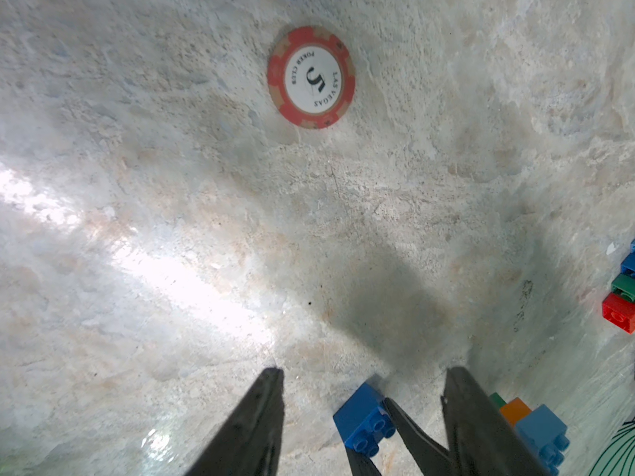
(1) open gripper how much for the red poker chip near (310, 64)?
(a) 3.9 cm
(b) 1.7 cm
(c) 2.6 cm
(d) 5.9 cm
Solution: (a) 3.9 cm
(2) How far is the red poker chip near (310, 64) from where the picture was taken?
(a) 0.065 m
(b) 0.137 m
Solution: (b) 0.137 m
